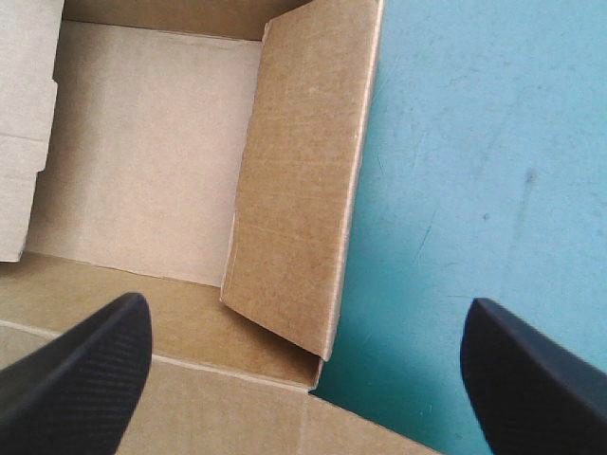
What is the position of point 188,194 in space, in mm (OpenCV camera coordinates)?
(-82, -8, 337)

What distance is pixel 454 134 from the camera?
31.4 cm

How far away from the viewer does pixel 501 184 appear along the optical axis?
30.8 centimetres

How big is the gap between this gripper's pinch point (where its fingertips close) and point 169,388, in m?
0.12

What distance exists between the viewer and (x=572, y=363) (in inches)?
3.48

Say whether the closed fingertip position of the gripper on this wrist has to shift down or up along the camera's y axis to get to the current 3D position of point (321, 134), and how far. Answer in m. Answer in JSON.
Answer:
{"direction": "up", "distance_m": 0.068}

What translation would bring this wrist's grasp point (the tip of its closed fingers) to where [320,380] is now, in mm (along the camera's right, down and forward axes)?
(11, 87, 197)

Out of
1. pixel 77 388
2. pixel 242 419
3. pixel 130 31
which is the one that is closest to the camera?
pixel 77 388

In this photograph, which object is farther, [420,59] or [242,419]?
[420,59]

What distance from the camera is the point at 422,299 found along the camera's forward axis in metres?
0.31

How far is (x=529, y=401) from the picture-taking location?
9.1 cm

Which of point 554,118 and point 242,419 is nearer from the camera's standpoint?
point 242,419

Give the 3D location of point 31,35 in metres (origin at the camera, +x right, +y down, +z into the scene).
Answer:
(-0.159, -0.100, 0.277)

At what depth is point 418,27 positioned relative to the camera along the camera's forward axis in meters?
0.32

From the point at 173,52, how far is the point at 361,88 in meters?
0.18

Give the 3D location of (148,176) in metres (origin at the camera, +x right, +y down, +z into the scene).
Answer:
(-0.111, -0.021, 0.341)

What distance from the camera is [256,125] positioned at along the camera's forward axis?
0.953 feet

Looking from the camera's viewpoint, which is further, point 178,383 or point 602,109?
point 602,109

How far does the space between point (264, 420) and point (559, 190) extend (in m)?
0.23

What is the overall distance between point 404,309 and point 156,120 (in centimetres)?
21.9

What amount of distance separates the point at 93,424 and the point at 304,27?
8.96 inches

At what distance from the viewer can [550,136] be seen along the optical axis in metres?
0.30

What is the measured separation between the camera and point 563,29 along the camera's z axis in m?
0.31

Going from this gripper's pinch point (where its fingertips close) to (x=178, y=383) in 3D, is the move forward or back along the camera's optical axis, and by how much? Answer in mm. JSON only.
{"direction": "forward", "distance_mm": 90}

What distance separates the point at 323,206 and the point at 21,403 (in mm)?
164

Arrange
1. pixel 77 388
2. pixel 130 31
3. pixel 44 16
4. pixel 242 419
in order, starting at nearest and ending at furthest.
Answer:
pixel 77 388, pixel 242 419, pixel 44 16, pixel 130 31

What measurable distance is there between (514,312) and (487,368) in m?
0.22
